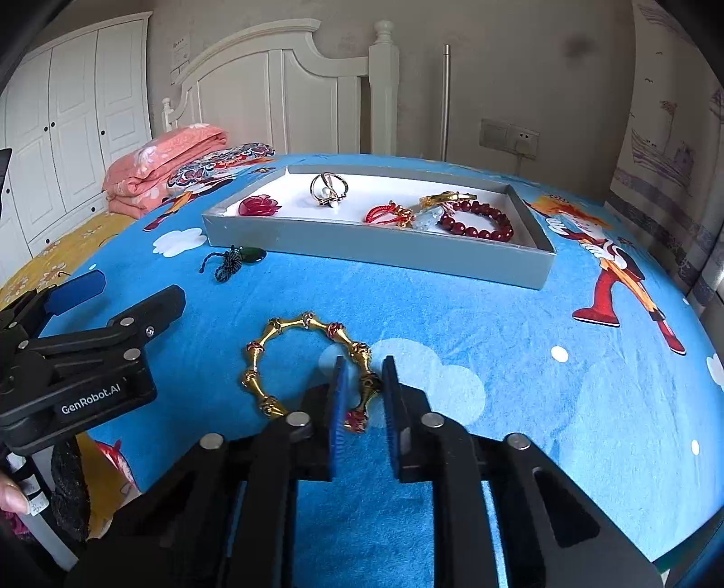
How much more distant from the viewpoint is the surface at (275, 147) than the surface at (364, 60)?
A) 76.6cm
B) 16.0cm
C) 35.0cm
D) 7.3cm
C)

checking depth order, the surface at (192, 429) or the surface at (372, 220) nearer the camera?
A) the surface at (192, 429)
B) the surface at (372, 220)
A)

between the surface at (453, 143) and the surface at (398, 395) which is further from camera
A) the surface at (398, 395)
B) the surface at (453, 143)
B)

